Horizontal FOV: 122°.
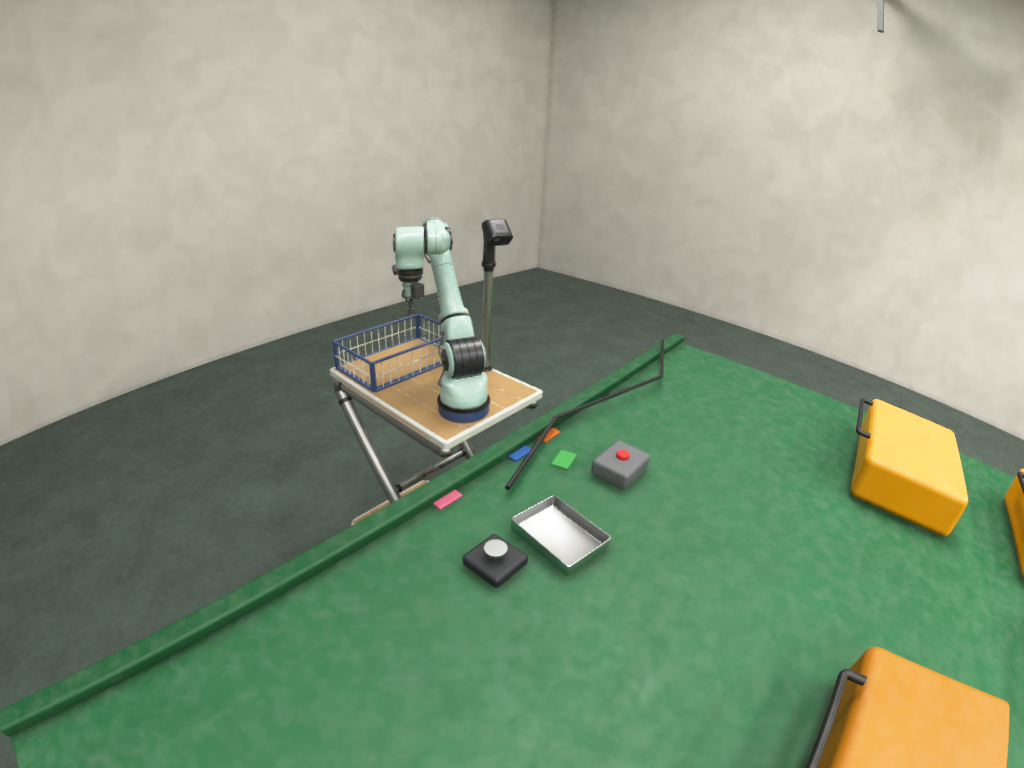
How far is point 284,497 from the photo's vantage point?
2.483 m

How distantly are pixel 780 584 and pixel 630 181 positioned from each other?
5746 millimetres

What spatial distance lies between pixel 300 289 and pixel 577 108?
172.25 inches

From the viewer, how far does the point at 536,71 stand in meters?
5.716

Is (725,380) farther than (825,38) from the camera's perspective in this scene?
No

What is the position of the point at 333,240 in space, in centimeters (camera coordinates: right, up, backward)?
(-182.4, 146.6, -455.5)

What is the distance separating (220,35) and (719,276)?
5898 millimetres

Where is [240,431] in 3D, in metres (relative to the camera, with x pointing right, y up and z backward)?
(-1.906, -0.333, -3.011)

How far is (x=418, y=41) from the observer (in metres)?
4.270

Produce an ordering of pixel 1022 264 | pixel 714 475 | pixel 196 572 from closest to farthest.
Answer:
pixel 714 475
pixel 196 572
pixel 1022 264

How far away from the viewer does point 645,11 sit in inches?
183.56

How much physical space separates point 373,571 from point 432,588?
156 mm

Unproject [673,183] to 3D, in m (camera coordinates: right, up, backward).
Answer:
(2.004, 2.488, -5.409)

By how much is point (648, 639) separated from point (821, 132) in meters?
5.428

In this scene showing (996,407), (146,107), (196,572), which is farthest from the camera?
(996,407)

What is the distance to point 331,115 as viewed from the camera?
396.4cm

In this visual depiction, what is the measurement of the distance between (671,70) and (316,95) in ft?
13.458

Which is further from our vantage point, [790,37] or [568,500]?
[790,37]

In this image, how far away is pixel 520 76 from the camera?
5548 millimetres

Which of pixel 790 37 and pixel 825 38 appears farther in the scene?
pixel 790 37

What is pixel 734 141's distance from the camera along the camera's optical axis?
4699 millimetres

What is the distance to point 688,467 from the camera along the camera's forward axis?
1.523m

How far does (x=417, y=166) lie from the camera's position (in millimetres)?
4981
